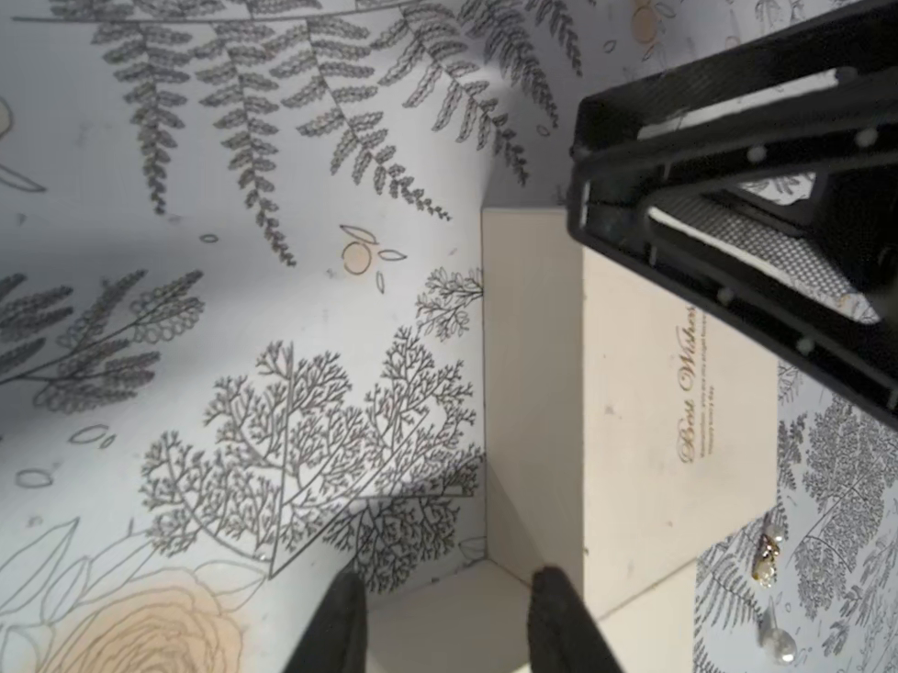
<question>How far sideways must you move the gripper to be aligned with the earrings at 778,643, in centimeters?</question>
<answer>15.1cm right</answer>
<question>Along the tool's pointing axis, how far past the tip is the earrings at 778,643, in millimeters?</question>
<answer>106mm</answer>
